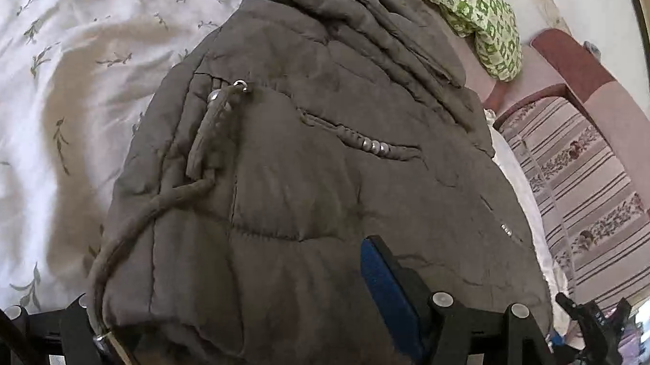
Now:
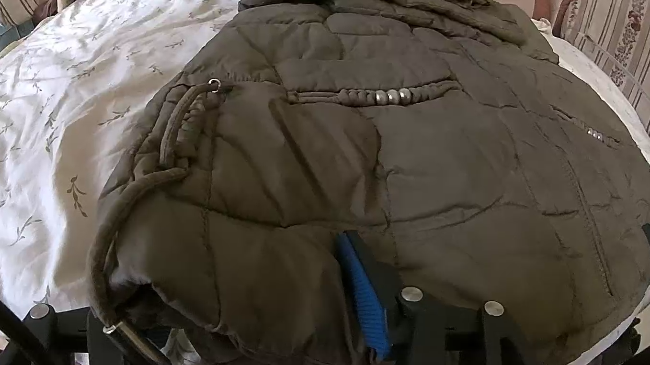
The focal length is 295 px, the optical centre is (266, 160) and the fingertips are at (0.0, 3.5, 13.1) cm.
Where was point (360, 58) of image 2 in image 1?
[353, 97]
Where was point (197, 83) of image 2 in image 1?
[221, 77]
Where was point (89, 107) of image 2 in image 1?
[90, 37]
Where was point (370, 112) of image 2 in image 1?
[356, 154]
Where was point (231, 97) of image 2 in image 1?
[253, 101]
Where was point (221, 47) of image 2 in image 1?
[246, 40]
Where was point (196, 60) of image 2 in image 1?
[218, 44]
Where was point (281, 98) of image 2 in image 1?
[293, 115]
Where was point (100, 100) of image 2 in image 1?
[103, 33]
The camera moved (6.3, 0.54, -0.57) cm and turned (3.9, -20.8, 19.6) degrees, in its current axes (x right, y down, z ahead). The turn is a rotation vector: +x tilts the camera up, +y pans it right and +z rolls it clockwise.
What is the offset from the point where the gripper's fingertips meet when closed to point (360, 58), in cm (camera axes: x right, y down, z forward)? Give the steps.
Match in image 1: (353, 97)
Lens distortion: small
Without the rotation = (353, 97) rotated by (-3.9, 20.8, -19.6) degrees = (455, 58)
Shift in x = 455 - 360 = 95 px
Pixels from centre = 455 - 266 = 189 px
Depth = (focal length * move right - pixels from centre * move ahead) / shift = (295 * 6.3 - 189 * (-0.57)) / 95 = (1858.5 - (-107.73)) / 95 = 1966.23 / 95 = 20.7 cm
Right of the camera ≈ 7.1 cm
Down from the camera ≈ -7.8 cm
From the fingertips = (right, down, depth) - fingertips = (7.1, -7.8, 20.7) - (0.0, 3.5, 13.1) = (7.1, -11.3, 7.6) cm
Would the fingertips close on that exact spot? no
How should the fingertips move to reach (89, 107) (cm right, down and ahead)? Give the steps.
Match in image 1: (90, 37)
Lens distortion: significant, but it mostly cancels in the depth
Without the rotation = (90, 37) rotated by (-3.9, 20.8, -19.6) degrees = (192, 114)
Shift in x = 192 - 89 = 103 px
Pixels from centre = 192 - 266 = -74 px
Depth = (focal length * move right - pixels from centre * move ahead) / shift = (295 * 6.3 - (-74) * (-0.57)) / 103 = (1858.5 - 42.18) / 103 = 1816.32 / 103 = 17.6 cm
Right of the camera ≈ -12.3 cm
Down from the camera ≈ -3.7 cm
From the fingertips = (right, down, depth) - fingertips = (-12.3, -3.7, 17.6) - (0.0, 3.5, 13.1) = (-12.3, -7.2, 4.5) cm
Would the fingertips close on that exact spot? no
